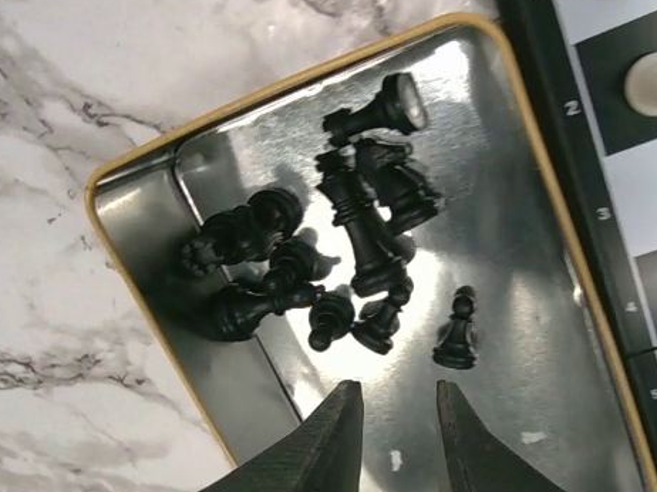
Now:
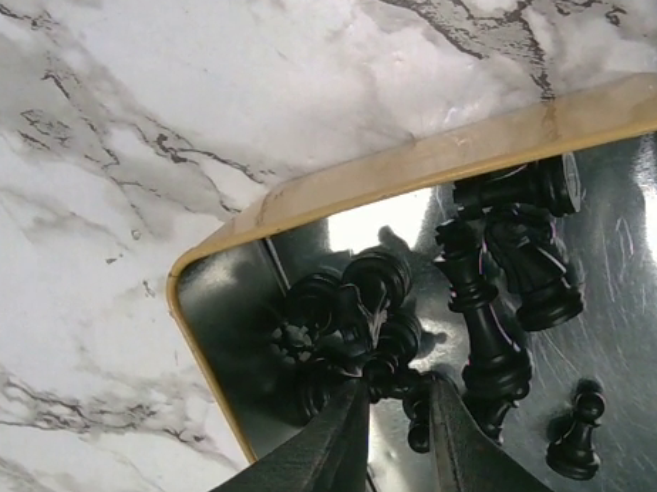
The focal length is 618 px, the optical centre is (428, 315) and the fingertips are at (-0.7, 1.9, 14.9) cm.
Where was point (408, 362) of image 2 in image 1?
[305, 279]
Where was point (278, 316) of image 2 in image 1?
[189, 239]
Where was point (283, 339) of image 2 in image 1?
[193, 254]
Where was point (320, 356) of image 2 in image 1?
[232, 282]
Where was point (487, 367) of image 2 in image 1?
[363, 270]
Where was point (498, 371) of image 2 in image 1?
[373, 273]
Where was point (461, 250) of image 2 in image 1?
[335, 173]
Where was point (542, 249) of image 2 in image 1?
[400, 167]
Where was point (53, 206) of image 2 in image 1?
out of view
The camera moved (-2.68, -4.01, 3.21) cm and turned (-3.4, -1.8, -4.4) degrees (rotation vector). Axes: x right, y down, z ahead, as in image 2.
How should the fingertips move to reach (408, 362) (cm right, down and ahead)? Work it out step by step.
Same point in image 1: (305, 279)
Lens distortion: small
Without the rotation = (305, 279) rotated by (3.4, 1.8, 4.4) degrees = (329, 234)
Parallax in y = 234 - 362 = -128 px
Pixels from centre = 234 - 315 = -81 px
Depth = (focal length * move down - pixels from centre * move ahead) / parallax = (618 * (-4.01) - (-81) * 3.21) / (-128) = (-2478.18 - (-260.01)) / (-128) = -2218.17 / (-128) = 17.3 cm
Right of the camera = (x - centre x) * depth / focal length = (408 - 428) * 17.3 / 618 = -0.6 cm
Down from the camera = (y - centre y) * depth / focal length = (362 - 315) * 17.3 / 618 = 1.3 cm
Offset = (right, down, depth) - fingertips = (-0.6, 1.3, 17.3) - (-0.7, 1.9, 14.9) = (0.1, -0.6, 2.4) cm
Between the fingers? no
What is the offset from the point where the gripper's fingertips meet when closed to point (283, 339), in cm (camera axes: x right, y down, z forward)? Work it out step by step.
Same point in image 1: (193, 254)
Lens distortion: small
Without the rotation = (193, 254) rotated by (3.4, 1.8, 4.4) degrees = (220, 201)
Parallax in y = 201 - 339 = -138 px
Pixels from centre = 201 - 315 = -114 px
Depth = (focal length * move down - pixels from centre * move ahead) / parallax = (618 * (-4.01) - (-114) * 3.21) / (-138) = (-2478.18 - (-365.94)) / (-138) = -2112.24 / (-138) = 15.3 cm
Right of the camera = (x - centre x) * depth / focal length = (283 - 428) * 15.3 / 618 = -3.6 cm
Down from the camera = (y - centre y) * depth / focal length = (339 - 315) * 15.3 / 618 = 0.6 cm
Offset = (right, down, depth) - fingertips = (-3.6, 0.6, 15.3) - (-0.7, 1.9, 14.9) = (-2.9, -1.3, 0.4) cm
Between the fingers? maybe
